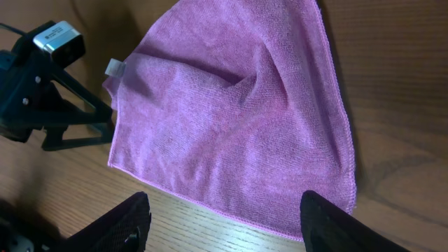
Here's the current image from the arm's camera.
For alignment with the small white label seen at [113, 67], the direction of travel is left.
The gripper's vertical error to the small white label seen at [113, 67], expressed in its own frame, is 0.022 m up.
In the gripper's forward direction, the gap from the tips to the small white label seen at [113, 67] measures 0.199 m.
